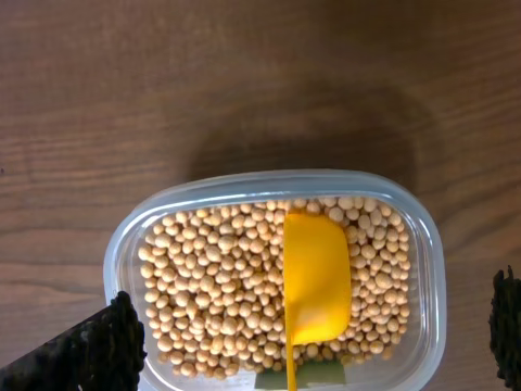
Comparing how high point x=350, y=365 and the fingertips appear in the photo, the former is lower.
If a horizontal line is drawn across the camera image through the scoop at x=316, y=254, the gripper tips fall below it.
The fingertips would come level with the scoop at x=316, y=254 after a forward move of 2.7in.
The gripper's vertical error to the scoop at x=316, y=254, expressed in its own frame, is 0.9in down.
